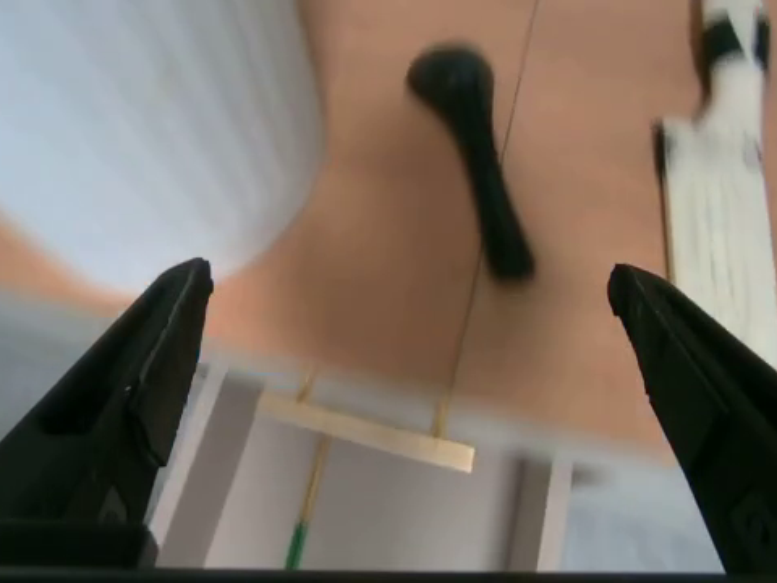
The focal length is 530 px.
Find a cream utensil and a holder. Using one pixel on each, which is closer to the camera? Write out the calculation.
Cream utensil: pixel (726, 178), depth: about 29.8 cm
Holder: pixel (70, 130), depth: about 16.7 cm
Depths: 16.7 < 29.8
Closer to the camera: holder
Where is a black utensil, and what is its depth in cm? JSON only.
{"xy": [475, 162], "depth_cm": 29.8}
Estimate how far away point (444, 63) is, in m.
0.320
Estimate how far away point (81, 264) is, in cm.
25.8
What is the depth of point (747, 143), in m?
0.311
